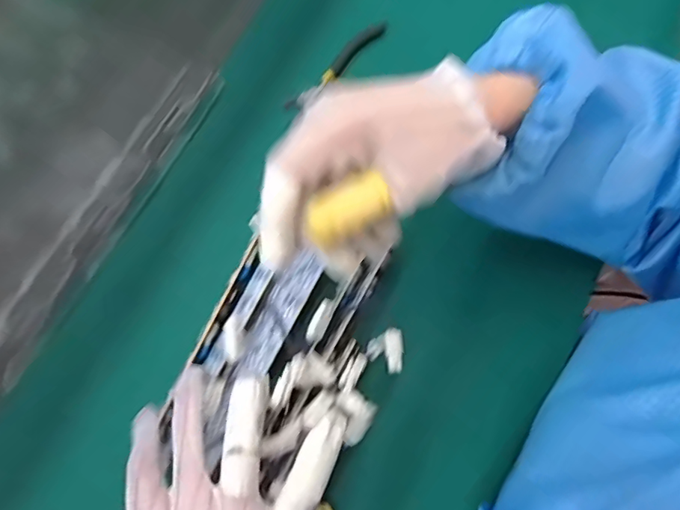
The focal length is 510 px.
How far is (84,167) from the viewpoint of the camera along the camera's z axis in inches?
16.64

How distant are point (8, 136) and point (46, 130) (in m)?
0.030

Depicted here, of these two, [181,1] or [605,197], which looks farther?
[181,1]

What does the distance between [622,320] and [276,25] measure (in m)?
0.415

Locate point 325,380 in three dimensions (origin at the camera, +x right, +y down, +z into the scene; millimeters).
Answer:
(-9, 81, 330)

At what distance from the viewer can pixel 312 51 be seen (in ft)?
1.690

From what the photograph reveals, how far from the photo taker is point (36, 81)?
0.445 meters

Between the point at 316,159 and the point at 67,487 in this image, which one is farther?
the point at 67,487

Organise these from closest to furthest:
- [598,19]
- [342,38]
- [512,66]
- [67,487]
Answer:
1. [512,66]
2. [342,38]
3. [598,19]
4. [67,487]

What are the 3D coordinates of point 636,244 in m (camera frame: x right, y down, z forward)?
(0.225, -0.008, 0.373)

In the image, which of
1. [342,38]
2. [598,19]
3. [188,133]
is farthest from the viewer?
[598,19]

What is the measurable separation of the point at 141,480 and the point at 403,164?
232mm

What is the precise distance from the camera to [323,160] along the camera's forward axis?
23.8 centimetres

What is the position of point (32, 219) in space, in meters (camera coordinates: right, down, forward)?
(-0.236, -0.027, 0.411)

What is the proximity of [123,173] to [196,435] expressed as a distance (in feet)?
0.732

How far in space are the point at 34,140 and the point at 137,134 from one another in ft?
0.277

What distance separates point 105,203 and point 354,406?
25.7 cm

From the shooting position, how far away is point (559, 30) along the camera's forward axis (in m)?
0.260

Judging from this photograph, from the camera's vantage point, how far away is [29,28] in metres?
0.454

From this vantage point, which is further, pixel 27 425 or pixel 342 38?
pixel 27 425

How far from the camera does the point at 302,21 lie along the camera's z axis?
50.9 centimetres

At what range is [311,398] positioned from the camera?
34.4cm

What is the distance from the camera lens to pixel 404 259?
1.249ft
